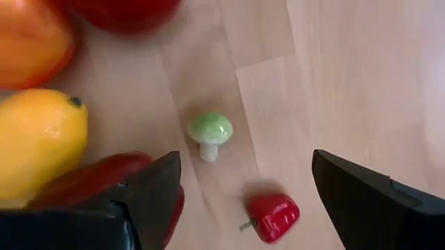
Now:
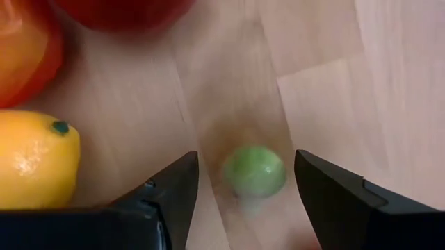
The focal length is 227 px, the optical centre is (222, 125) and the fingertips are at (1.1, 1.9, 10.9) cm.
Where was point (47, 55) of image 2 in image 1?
[68, 48]
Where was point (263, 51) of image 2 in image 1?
[226, 49]
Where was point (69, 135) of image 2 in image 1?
[80, 108]
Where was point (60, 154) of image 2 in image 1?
[75, 122]
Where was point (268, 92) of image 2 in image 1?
[228, 78]
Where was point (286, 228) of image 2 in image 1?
[240, 176]
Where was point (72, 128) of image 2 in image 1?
[83, 104]
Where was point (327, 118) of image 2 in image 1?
[270, 98]
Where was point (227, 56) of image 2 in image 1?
[199, 52]
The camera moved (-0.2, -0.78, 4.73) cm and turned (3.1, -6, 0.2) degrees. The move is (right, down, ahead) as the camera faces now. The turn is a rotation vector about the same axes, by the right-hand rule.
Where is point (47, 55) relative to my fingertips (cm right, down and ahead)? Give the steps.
In image 1: (68, 48)
Lens distortion: small
Without the rotation = (68, 48) rotated by (-3.1, 6, -0.2) degrees = (102, 66)
Shift in x = 102 - 47 = 55 px
Pixels from centre = 102 - 222 = -120 px
Depth = (focal length × move right - pixels from centre × move ahead) / shift = (227 × (-0.2) - (-120) × 4.73) / 55 = (-45.4 - (-567.6)) / 55 = 522.2 / 55 = 9.5 cm
Right of the camera = (x - centre x) × depth / focal length = (47 - 222) × 9.5 / 227 = -7.3 cm
Down from the camera = (y - centre y) × depth / focal length = (55 - 125) × 9.5 / 227 = -2.9 cm
Offset = (right, down, depth) - fingertips = (-7.3, -2.9, 9.5) - (1.1, 1.9, 10.9) = (-8.4, -4.8, -1.4) cm
Between the fingers? no
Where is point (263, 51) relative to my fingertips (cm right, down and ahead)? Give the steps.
In image 1: (226, 49)
Lens distortion: small
Without the rotation = (226, 49) rotated by (-3.1, 6, -0.2) degrees = (249, 62)
Shift in x = 249 - 263 = -14 px
Pixels from centre = 249 - 222 = 27 px
Depth = (focal length × move right - pixels from centre × move ahead) / shift = (227 × (-0.2) - 27 × 4.73) / (-14) = (-45.4 - 127.71) / (-14) = -173.11 / (-14) = 12.4 cm
Right of the camera = (x - centre x) × depth / focal length = (263 - 222) × 12.4 / 227 = 2.2 cm
Down from the camera = (y - centre y) × depth / focal length = (51 - 125) × 12.4 / 227 = -4.0 cm
Offset = (right, down, depth) - fingertips = (2.2, -4.0, 12.4) - (1.1, 1.9, 10.9) = (1.1, -5.9, 1.5) cm
Between the fingers? no
